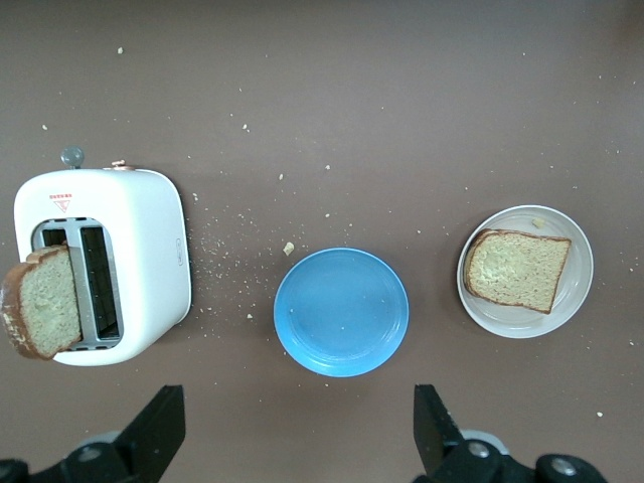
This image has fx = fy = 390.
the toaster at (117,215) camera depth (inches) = 16.2
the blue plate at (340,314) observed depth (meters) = 0.589
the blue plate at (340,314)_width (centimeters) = 19.7
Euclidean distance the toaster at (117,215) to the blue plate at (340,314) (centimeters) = 33.0
